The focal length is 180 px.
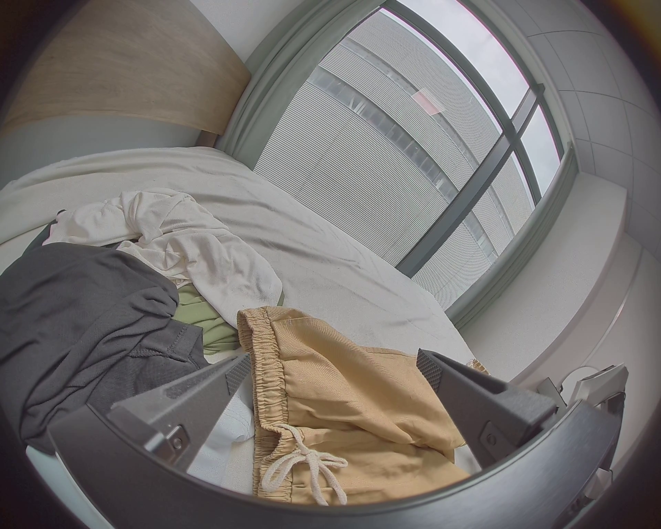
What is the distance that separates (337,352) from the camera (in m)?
0.224

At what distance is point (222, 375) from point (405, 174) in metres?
1.319

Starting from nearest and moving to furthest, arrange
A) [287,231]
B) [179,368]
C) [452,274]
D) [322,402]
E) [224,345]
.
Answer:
[179,368] → [322,402] → [224,345] → [287,231] → [452,274]

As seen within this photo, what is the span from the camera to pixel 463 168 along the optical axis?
1062 mm

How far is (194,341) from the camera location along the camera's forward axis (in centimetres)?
14.7

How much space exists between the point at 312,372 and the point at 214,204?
0.429 meters

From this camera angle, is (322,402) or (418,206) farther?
(418,206)

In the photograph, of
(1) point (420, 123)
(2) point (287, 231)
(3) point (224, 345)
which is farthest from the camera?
(1) point (420, 123)

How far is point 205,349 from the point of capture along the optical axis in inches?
6.35

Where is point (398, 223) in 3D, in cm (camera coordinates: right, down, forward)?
(50.3, -30.3, 123.8)

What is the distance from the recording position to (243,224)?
1.323 ft

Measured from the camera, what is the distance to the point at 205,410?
0.046 meters

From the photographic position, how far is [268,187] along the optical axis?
31.59 inches

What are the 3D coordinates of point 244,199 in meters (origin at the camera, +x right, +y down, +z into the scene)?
(-0.273, -0.208, 0.514)

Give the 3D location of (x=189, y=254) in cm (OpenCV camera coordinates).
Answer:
(-18.3, -1.3, 19.6)

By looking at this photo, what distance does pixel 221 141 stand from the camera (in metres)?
0.779

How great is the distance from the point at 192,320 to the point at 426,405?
367mm

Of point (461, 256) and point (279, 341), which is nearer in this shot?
point (279, 341)

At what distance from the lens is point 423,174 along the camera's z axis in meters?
1.074

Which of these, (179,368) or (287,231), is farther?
(287,231)

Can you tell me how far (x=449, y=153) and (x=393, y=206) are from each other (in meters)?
0.599

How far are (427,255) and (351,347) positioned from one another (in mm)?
1275

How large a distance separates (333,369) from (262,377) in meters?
0.086
